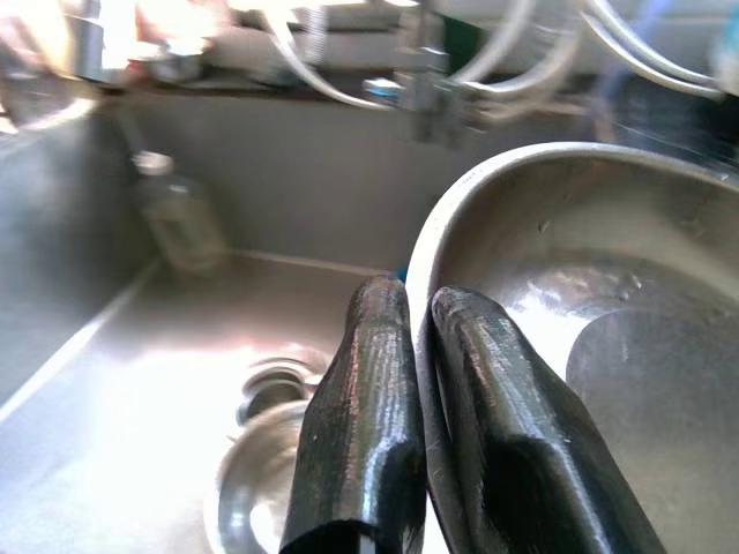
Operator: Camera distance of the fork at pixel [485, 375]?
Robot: I'd need a view that shows the fork, and this one doesn't.
